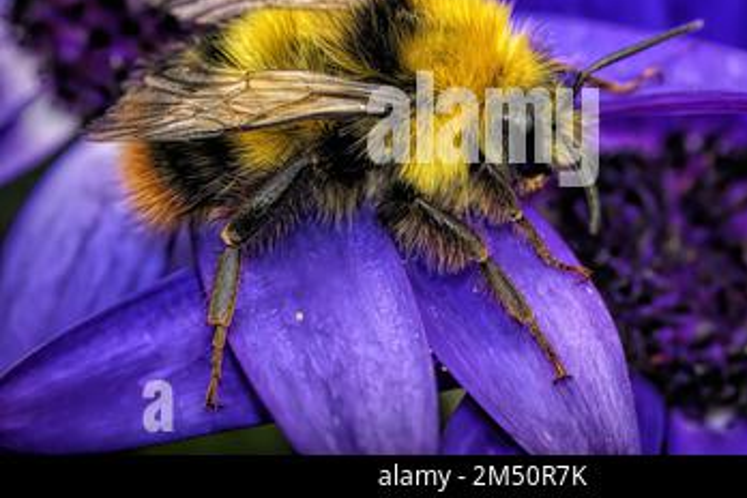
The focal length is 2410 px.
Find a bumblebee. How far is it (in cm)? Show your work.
Location: (316, 119)
Opposite edges: (123, 97), (630, 89)
Size in pixels = sqrt((630 - 123)**2 + (97 - 89)**2) = 507 px
True size ~ 1.4 cm
Depth = focal length * true size / size in pixels = 2410 * 1.4 / 507 = 6.7 cm
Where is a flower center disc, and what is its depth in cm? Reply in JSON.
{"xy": [713, 271], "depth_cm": 7.8}
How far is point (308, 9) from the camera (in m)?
0.069
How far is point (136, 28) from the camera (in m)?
0.079
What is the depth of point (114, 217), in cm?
7.7
